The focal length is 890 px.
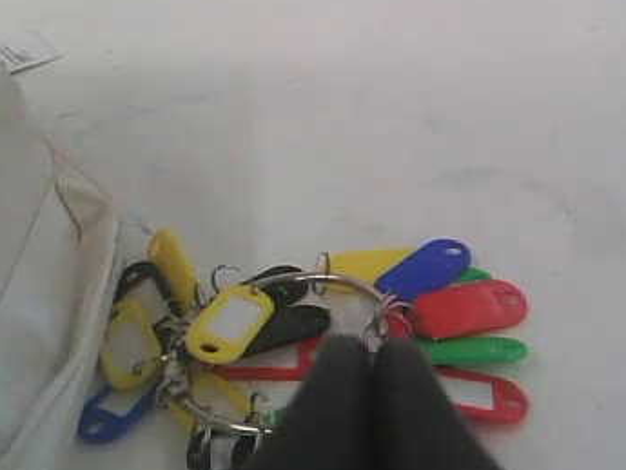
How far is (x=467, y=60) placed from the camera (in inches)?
20.40

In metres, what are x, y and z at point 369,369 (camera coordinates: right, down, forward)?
(0.007, 0.016, 0.106)

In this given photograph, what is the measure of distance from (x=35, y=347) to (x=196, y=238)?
103mm

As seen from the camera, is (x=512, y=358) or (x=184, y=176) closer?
(x=512, y=358)

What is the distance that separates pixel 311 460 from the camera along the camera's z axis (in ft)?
0.283

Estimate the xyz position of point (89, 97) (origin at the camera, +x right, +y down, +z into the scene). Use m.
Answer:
(-0.131, -0.082, 0.533)

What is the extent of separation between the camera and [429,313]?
341mm

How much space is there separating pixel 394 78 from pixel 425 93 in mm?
26

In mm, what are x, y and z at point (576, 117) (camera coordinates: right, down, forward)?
(138, -62, 457)

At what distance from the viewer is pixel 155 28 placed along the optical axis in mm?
604

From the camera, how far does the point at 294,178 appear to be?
44.2cm

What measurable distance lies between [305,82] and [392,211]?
5.52 inches

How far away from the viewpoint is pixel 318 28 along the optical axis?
1.892 feet

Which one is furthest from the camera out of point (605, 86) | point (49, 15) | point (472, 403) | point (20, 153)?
point (49, 15)

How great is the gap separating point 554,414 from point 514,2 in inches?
13.50

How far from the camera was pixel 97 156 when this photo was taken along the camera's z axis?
47.8cm

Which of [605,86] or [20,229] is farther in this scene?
[605,86]

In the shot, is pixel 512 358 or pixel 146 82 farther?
pixel 146 82

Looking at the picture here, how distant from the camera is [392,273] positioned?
36.5cm

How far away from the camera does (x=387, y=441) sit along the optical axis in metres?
0.092

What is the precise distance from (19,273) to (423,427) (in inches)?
10.76

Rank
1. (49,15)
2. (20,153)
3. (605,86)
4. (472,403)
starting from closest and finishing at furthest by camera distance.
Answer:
(472,403), (20,153), (605,86), (49,15)

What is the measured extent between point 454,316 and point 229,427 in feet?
0.301
